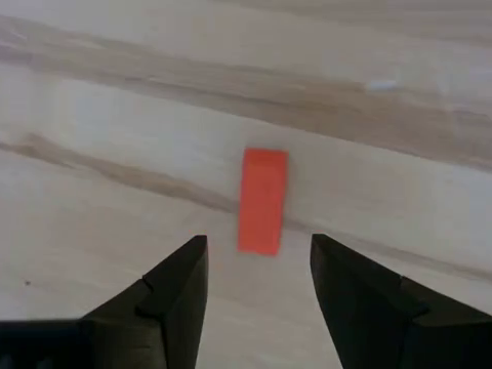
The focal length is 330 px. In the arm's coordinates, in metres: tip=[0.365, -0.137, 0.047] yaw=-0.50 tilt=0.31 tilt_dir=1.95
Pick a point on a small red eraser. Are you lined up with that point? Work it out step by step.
Small red eraser: at (261, 201)
Where the gripper would land: (273, 213)
Offset right in the picture ≈ -0.006 m
Offset up in the picture ≈ 0.006 m
Picture right, in the arm's axes = (cos(yaw), sin(yaw)) = (cos(-0.50), sin(-0.50)) = (0.878, -0.479)
Picture up, in the arm's axes = (-sin(yaw), cos(yaw)) = (0.479, 0.878)
Move = offset right × picture right + offset up × picture up = -0.006 × (0.878, -0.479) + 0.006 × (0.479, 0.878) = (-0.002, 0.008) m
Target = tip + move = (0.365, -0.137) + (-0.002, 0.008) = (0.363, -0.129) m
Length of the move = √((-0.002)² + 0.008²) = 0.008 m
Lined up (within 0.02 m)? 0.008 < 0.02, so yes
